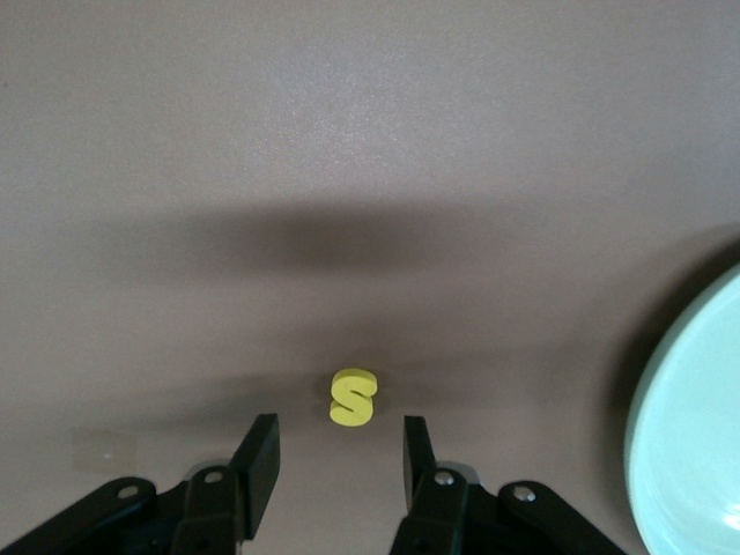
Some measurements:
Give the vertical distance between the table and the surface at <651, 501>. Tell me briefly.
Measured up from the table, the surface at <651, 501> is at 0.6 in.
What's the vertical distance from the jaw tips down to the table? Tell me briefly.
To bring its tips level with the table, the hand must descend 1.7 in.
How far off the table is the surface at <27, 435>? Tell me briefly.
Measured up from the table, the surface at <27, 435> is at 0.0 in.
